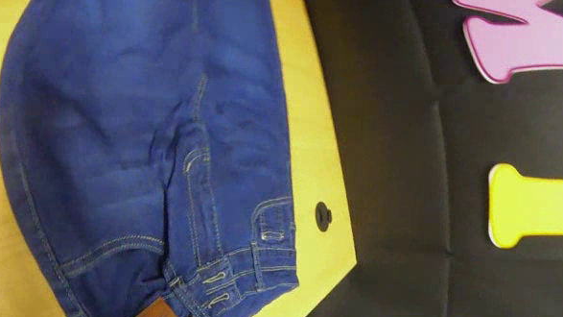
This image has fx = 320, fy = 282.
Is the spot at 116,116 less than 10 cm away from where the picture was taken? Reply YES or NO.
NO
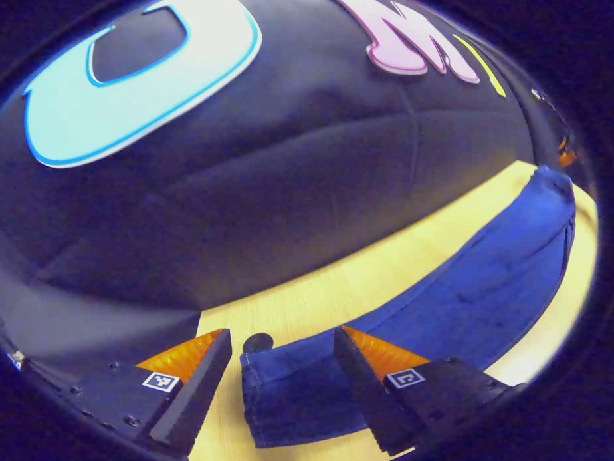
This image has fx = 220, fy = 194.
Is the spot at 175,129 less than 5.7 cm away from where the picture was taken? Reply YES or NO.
NO
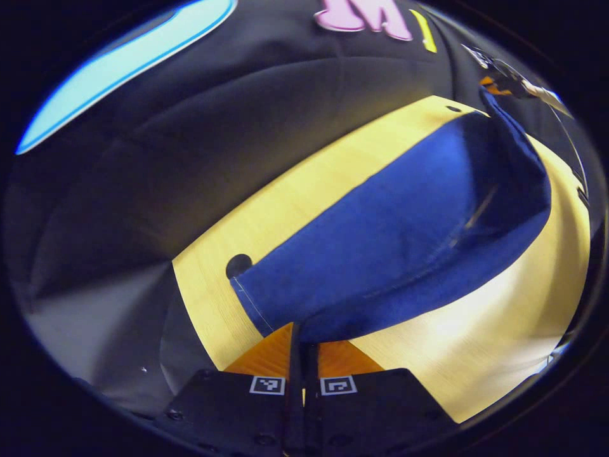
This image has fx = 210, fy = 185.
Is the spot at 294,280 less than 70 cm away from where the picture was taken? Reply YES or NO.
YES
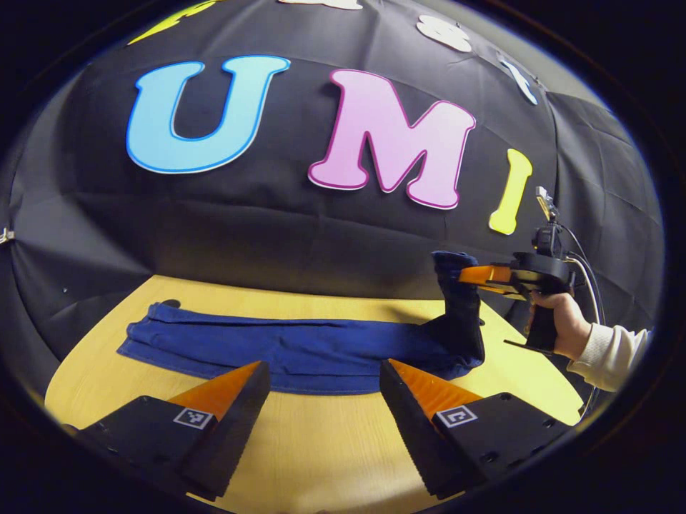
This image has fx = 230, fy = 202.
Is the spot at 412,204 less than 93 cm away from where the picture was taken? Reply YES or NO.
YES
